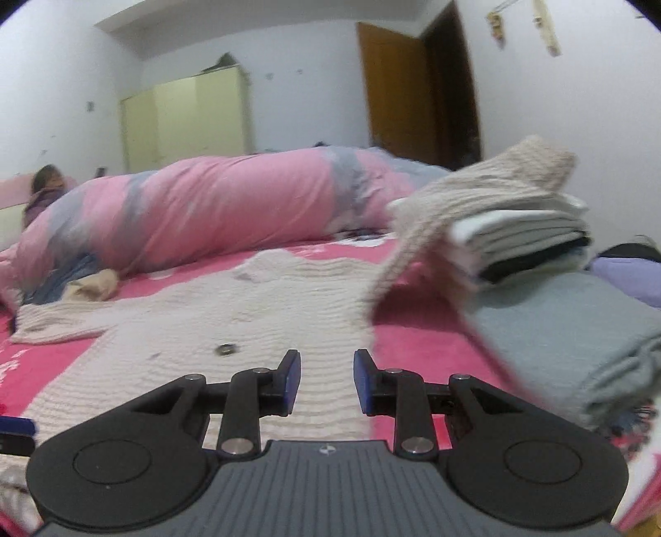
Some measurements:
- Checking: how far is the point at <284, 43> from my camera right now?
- The depth is 211.2 cm.
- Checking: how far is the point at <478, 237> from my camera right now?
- The depth is 32.8 cm.
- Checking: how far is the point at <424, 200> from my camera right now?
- The depth is 41.9 cm.
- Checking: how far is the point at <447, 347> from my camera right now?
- The depth is 37.3 cm.
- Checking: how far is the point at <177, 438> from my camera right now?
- The depth is 5.9 cm.
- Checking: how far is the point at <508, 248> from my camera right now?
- The depth is 33.3 cm.
